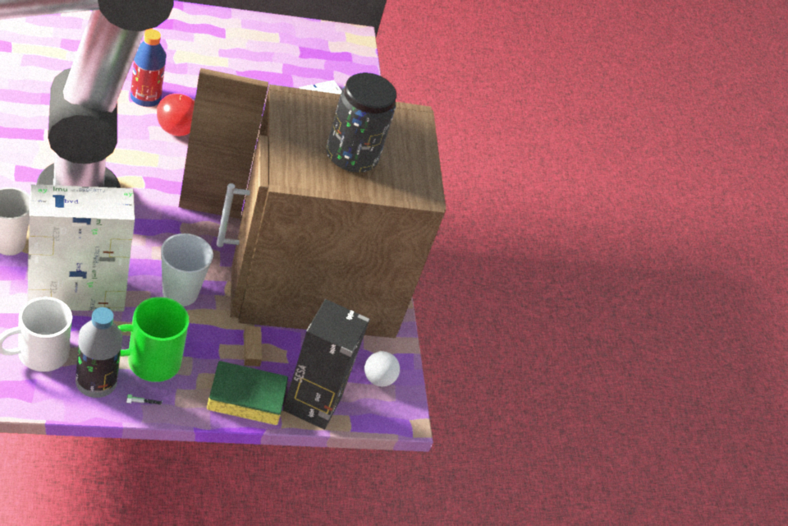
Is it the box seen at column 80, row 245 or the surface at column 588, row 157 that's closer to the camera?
The box seen at column 80, row 245.
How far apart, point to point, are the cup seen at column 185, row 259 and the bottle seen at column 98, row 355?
0.29 meters.
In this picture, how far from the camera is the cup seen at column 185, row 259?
1.98 meters.
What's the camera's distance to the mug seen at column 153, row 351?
1.81 meters.
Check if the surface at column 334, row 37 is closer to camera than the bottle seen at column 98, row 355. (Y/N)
N.
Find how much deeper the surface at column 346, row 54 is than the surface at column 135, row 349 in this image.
0.68 meters.
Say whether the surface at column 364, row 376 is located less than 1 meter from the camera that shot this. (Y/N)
N.
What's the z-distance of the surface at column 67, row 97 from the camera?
1.88 meters.
